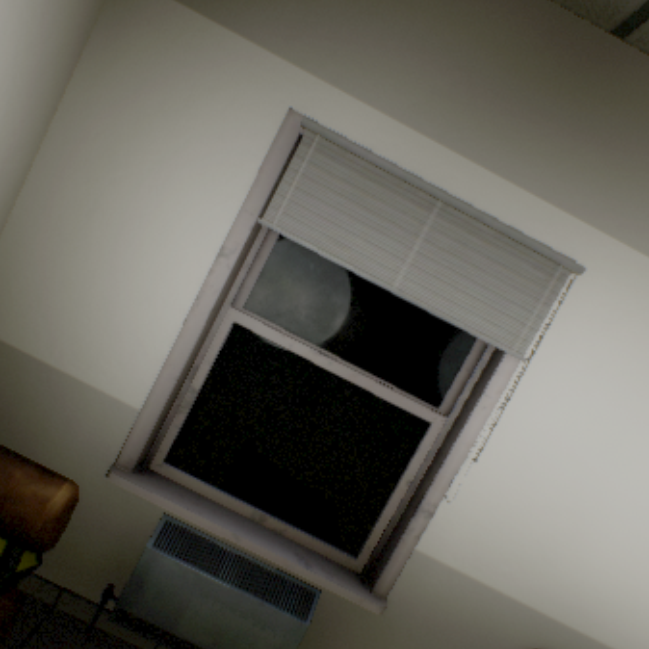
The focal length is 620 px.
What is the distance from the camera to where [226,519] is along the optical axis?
2721 mm

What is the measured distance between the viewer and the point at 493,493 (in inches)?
108

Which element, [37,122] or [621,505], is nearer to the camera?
[37,122]

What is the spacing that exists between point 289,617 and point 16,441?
4.71ft

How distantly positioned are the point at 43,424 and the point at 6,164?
3.61ft

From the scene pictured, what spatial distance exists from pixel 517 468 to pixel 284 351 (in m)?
1.16

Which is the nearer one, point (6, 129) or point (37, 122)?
point (6, 129)

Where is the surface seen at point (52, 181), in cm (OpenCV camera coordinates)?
(-115, -59, 261)

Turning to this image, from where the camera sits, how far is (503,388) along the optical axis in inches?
105

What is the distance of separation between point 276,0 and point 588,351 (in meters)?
1.96

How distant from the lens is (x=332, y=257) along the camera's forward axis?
8.49 ft

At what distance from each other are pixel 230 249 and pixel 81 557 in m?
1.55

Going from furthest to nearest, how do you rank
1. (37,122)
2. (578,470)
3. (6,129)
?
1. (578,470)
2. (37,122)
3. (6,129)

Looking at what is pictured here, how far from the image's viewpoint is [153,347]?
8.75ft

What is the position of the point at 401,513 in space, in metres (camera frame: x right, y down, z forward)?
(0.35, 0.88, 2.83)

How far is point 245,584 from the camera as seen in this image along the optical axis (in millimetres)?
2650

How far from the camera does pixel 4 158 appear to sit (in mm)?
2392

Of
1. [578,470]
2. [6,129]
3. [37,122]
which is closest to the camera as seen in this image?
[6,129]

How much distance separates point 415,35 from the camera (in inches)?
102

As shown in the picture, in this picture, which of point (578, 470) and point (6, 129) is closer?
point (6, 129)

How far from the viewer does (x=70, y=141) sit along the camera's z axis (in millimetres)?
2601

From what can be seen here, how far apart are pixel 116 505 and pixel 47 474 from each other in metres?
0.92

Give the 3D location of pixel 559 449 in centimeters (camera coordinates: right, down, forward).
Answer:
(104, 56, 272)
